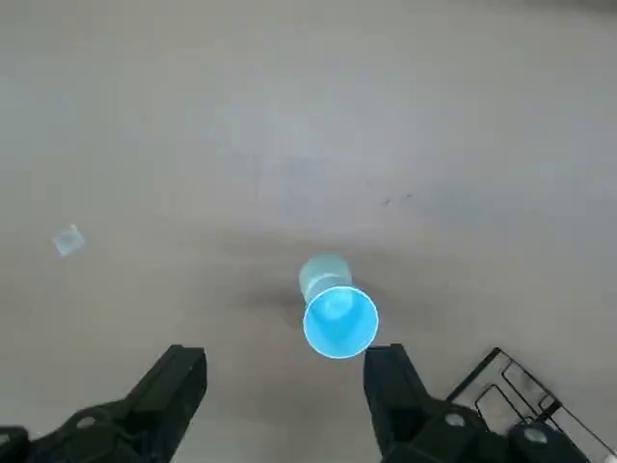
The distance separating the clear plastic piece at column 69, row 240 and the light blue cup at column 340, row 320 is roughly 39.8 cm.
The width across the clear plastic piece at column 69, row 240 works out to 4.1 cm.
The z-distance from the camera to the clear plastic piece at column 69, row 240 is 52.7 cm.
